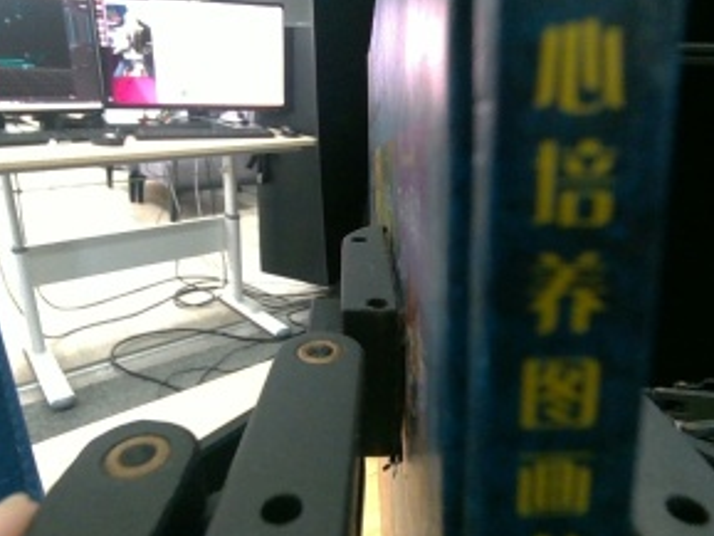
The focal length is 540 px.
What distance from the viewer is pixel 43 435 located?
147.4cm

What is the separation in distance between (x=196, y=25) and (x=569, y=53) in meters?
2.051

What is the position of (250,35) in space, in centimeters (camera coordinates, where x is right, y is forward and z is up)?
(-36.9, 189.7, 80.9)

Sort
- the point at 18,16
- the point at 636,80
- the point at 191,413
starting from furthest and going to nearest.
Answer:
the point at 18,16
the point at 191,413
the point at 636,80

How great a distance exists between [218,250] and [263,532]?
221.2 cm

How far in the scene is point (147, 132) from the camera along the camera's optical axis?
5.571 ft

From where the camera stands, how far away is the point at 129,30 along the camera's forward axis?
1.788 metres

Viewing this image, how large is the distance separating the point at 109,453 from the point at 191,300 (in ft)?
7.772

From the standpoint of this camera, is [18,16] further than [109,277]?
No

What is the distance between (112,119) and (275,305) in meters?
0.933

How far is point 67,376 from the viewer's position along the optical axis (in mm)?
1750

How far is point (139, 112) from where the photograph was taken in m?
1.880

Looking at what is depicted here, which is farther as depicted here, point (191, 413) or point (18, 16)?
point (18, 16)

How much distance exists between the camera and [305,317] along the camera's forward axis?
2188 mm

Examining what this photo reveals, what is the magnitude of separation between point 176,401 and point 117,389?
1.275 meters

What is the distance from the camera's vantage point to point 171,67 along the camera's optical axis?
1863mm

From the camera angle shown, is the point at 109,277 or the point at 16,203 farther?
the point at 109,277

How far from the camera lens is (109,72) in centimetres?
181.1

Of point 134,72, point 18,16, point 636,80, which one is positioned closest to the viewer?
point 636,80

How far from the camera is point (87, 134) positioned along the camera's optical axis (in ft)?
5.251

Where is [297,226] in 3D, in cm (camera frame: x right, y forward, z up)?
(-22.3, 205.5, 15.8)

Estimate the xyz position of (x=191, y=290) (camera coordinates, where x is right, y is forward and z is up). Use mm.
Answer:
(-733, 2411, -100)

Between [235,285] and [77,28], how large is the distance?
3.420 ft
